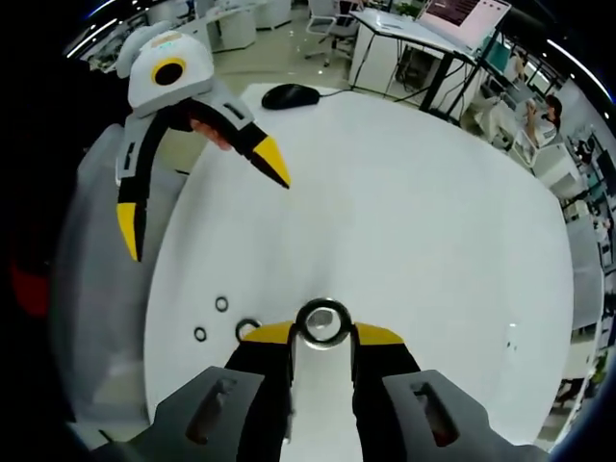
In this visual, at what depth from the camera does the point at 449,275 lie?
0.238m

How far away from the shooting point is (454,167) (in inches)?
12.06

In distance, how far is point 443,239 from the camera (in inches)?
10.05

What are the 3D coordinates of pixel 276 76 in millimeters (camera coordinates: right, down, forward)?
(-405, -1662, 1628)

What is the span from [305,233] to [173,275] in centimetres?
18.6

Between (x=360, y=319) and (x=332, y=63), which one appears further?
(x=332, y=63)

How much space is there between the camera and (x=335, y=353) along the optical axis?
20.1cm

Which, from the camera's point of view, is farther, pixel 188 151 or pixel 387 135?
pixel 188 151

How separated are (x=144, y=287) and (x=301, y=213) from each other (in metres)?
0.258

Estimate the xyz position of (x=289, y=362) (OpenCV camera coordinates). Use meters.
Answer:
(-0.011, 0.052, 0.072)

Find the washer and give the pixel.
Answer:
(322, 322)

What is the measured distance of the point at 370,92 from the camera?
4.928ft

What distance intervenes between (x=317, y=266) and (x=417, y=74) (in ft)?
8.436

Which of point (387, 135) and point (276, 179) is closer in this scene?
point (276, 179)

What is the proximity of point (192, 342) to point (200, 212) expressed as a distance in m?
0.174

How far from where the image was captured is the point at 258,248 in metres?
0.237

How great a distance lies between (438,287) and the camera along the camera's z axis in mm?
232

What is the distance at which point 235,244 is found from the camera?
0.778 ft
